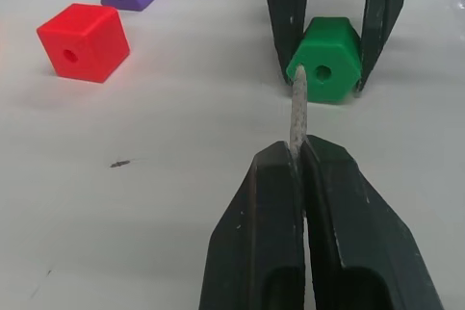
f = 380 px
Input: How wide must the gripper open to fit around the small green plastic block in inches? Leave out the unit.
Output: 1.2
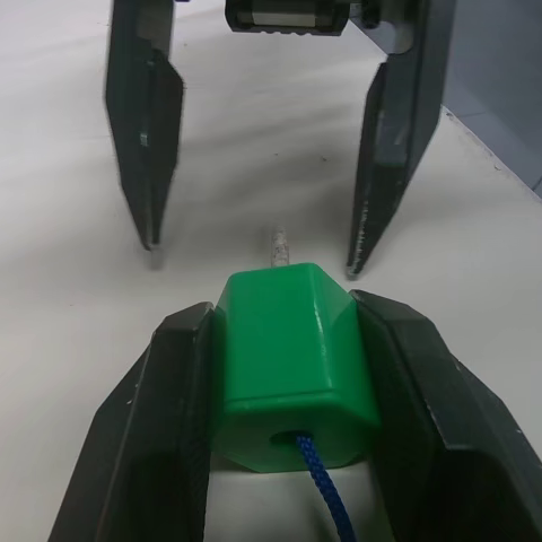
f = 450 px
Input: How wide must the gripper open to fit around the green block in inches? Leave out the unit.
Output: 1.1
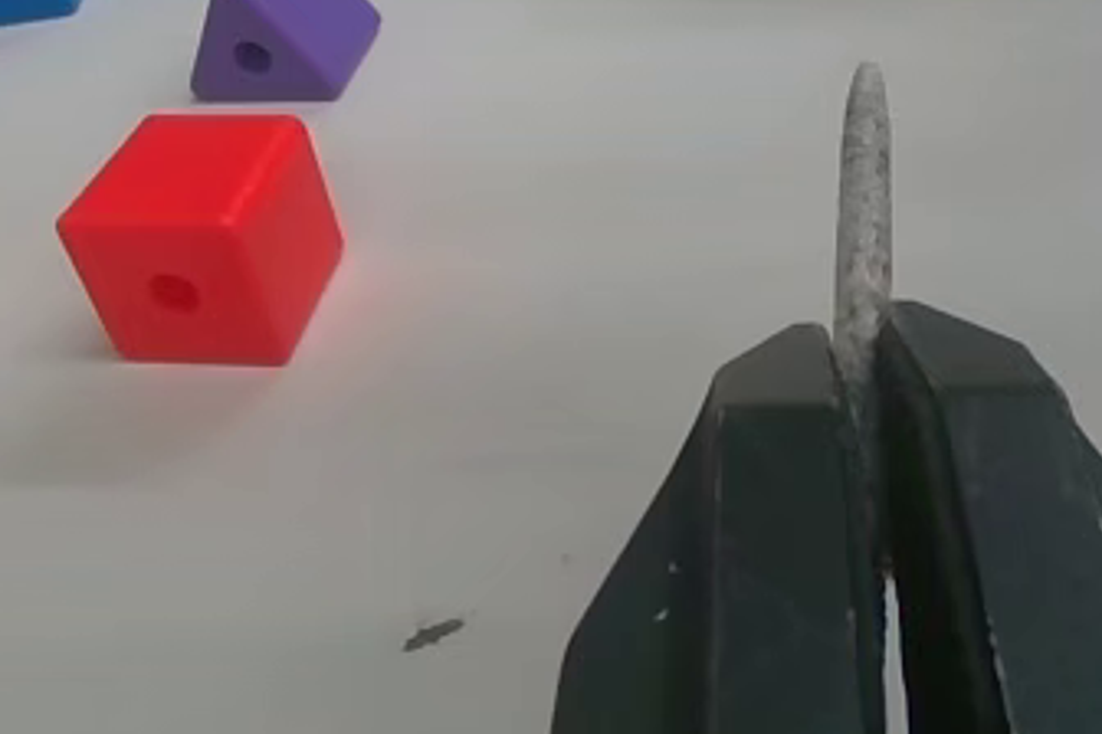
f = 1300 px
Input: How wide must the gripper open to fit around the red block in inches? Leave out the unit.
Output: 1.7
